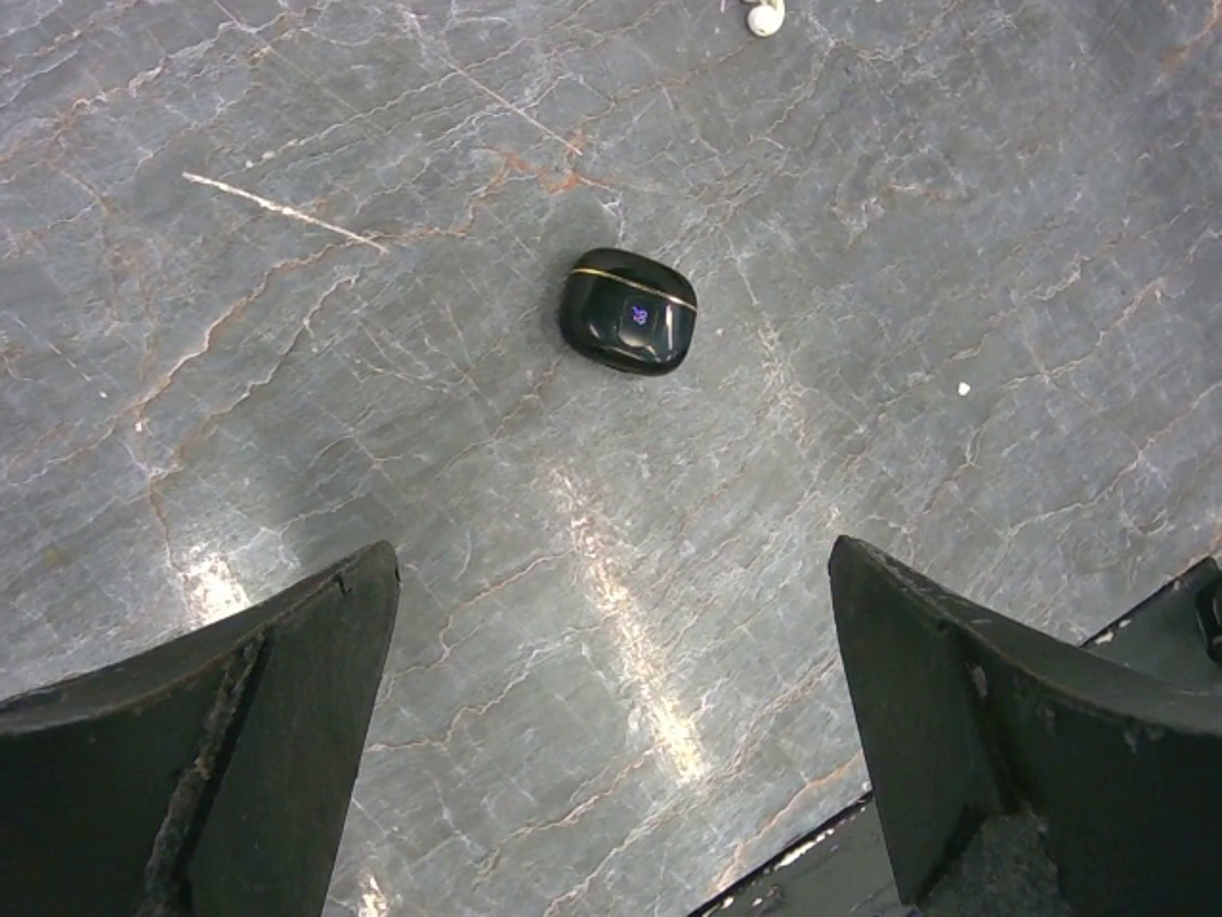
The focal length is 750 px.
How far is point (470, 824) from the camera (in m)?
0.28
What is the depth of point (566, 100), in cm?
30.1
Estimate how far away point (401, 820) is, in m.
0.27
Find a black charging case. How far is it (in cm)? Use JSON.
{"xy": [631, 306], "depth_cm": 28.1}
